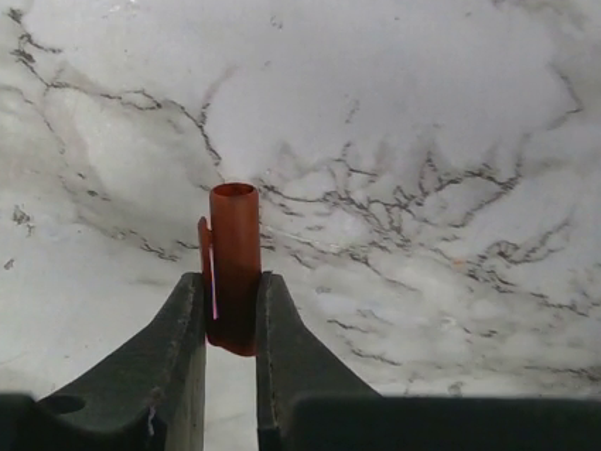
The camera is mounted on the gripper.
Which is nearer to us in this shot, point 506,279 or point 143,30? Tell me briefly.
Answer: Should be point 143,30.
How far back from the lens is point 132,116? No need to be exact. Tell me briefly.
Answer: That's 16 centimeters.
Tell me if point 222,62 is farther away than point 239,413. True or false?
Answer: false
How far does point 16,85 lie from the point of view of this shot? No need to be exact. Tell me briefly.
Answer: 15 centimeters.
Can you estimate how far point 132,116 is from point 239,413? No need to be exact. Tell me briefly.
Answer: Around 10 centimeters, point to point.
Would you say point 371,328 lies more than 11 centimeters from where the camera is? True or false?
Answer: true
